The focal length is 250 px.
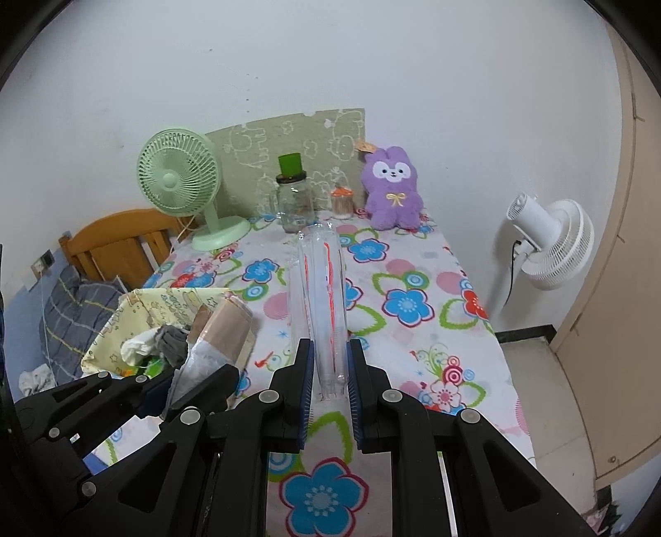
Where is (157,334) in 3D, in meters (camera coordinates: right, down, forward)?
(-0.220, 0.066, 0.269)

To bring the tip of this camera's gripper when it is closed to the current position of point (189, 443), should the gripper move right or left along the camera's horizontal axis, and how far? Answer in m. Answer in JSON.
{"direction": "left", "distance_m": 0.040}

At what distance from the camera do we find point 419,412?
0.07m

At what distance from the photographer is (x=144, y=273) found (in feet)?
2.83

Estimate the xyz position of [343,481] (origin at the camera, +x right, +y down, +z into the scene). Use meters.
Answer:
(0.015, 0.194, 0.193)

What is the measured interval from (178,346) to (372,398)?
0.27 m

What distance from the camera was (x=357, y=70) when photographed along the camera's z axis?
0.47 metres

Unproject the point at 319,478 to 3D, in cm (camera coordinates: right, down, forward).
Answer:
(-0.9, 19.4, 19.9)

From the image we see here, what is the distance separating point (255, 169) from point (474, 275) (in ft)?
2.67

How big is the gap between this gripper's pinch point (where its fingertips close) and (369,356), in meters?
0.20

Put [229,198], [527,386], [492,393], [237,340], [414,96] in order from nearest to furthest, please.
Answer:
[237,340] < [492,393] < [414,96] < [229,198] < [527,386]

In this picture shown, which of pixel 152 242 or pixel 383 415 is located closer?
pixel 383 415

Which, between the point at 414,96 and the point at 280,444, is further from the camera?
the point at 414,96

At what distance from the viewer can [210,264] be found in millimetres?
543

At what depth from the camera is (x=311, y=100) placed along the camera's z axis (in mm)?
530

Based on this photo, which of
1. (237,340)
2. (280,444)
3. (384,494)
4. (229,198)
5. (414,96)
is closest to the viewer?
(280,444)

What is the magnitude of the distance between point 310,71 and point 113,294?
108.8 centimetres

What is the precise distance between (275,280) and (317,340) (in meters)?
0.36

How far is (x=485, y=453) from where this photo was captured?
0.05 metres

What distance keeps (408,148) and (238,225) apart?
1.661ft

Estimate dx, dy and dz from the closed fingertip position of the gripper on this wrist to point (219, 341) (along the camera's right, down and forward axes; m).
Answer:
(-0.064, -0.003, 0.007)

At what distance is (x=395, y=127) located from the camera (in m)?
0.56

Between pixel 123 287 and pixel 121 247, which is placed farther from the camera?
pixel 123 287

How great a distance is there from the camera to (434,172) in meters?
0.62

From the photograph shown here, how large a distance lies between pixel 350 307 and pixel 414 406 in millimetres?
319

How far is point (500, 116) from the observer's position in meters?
0.48

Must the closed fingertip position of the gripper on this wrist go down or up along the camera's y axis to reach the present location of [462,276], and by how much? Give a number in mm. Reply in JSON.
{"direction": "up", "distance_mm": 48}
